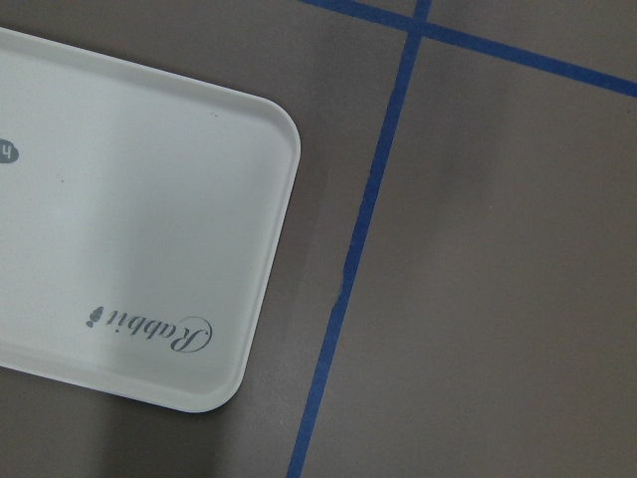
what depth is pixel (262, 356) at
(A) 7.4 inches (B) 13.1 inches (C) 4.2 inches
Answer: B
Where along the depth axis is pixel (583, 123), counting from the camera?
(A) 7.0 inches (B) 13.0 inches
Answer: B
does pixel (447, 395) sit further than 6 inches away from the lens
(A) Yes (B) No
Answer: A
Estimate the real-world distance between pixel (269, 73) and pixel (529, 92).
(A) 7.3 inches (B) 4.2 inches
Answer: A
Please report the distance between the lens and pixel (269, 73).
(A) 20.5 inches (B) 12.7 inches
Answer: B
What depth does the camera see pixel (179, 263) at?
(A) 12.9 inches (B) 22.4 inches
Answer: A
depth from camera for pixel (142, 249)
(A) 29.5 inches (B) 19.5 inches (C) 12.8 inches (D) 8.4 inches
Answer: C
